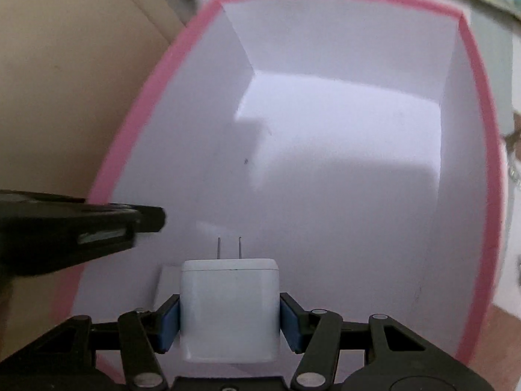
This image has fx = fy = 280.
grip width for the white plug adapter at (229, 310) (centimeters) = 4.5
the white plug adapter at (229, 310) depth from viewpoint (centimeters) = 12.0
